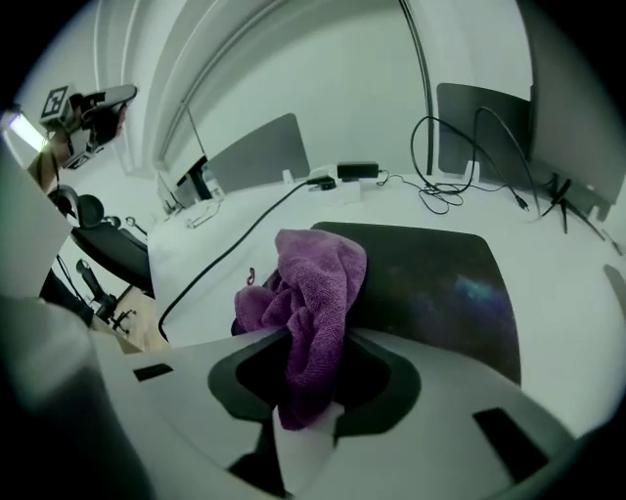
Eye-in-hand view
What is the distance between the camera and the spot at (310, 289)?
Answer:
~10.0 cm
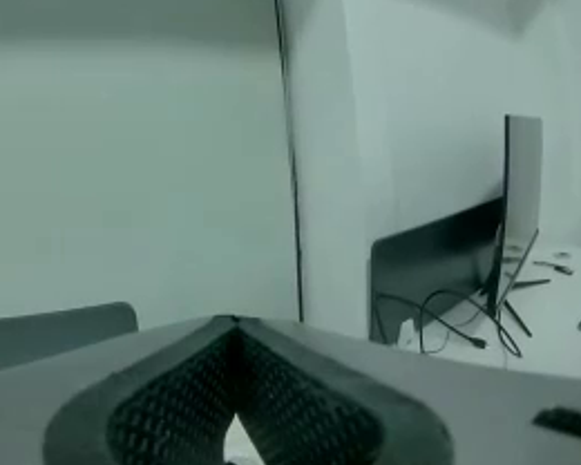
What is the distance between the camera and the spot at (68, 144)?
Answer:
~54.8 cm
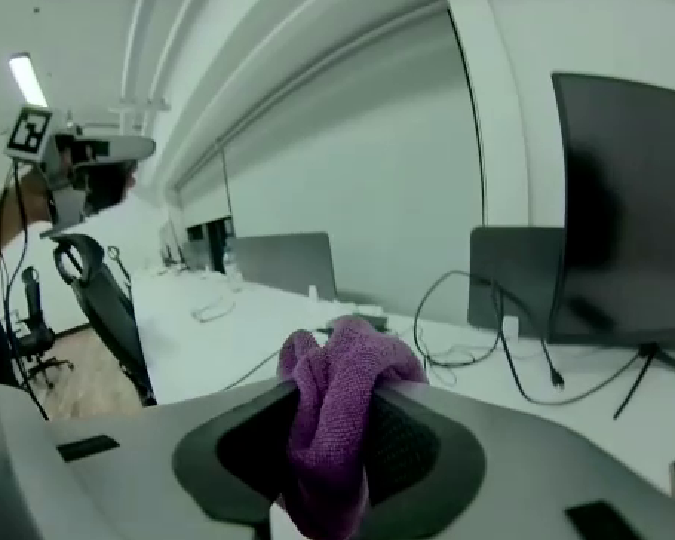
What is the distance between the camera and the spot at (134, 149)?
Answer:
~19.6 cm
